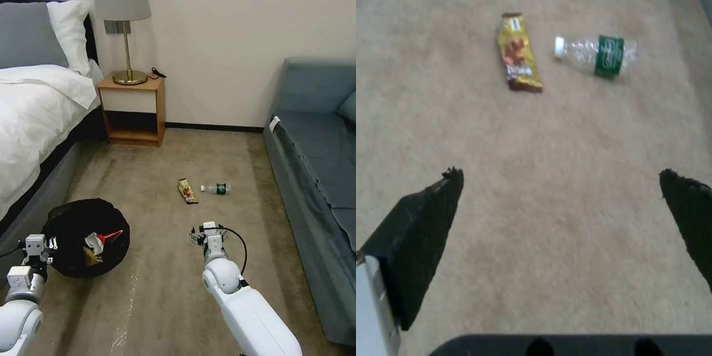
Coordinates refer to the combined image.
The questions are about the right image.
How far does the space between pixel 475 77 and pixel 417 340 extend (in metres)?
0.35

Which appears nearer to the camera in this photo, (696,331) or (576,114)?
(696,331)

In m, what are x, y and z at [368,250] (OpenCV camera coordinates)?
(-0.051, 0.017, 0.075)

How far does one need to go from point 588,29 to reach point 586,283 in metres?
0.51

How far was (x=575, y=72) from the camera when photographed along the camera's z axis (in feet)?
1.70

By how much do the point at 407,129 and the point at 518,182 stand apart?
0.626ft

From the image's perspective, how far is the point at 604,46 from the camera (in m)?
0.49

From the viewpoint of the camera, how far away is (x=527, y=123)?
16.77 inches

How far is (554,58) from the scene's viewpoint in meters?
0.54

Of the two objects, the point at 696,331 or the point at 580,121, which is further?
the point at 580,121

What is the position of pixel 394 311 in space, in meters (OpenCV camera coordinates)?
(-0.044, 0.032, 0.077)

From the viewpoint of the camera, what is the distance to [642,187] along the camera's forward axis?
0.39 meters

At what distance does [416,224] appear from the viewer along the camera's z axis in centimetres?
8.5

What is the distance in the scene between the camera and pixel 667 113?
49.2 centimetres

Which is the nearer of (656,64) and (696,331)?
(696,331)

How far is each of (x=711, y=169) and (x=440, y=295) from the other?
1.561ft

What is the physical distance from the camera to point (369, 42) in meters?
0.48
